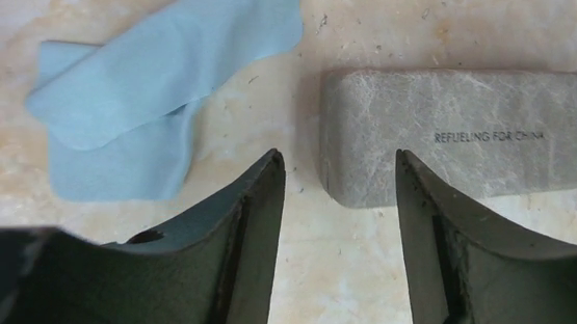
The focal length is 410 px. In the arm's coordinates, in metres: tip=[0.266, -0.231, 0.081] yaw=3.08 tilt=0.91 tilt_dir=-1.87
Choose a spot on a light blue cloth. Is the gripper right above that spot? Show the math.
Light blue cloth: at (116, 103)
Where the gripper would land: (305, 146)
Gap right in the picture ≈ -0.087 m
Gap up in the picture ≈ 0.022 m
Picture right, in the arm's axes = (cos(yaw), sin(yaw)) = (cos(3.08), sin(3.08)) = (-0.998, 0.062)
Picture up, in the arm's axes = (-sin(yaw), cos(yaw)) = (-0.062, -0.998)
Move = gap right · picture right + gap up · picture up = -0.087 · (-0.998, 0.062) + 0.022 · (-0.062, -0.998) = (0.085, -0.027) m
New position = tip + move = (0.266, -0.231) + (0.085, -0.027) = (0.351, -0.258) m
Length of the move = √(0.085² + (-0.027)²) = 0.089 m
Lined up (within 0.02 m)? 0.089 ≥ 0.02, so no
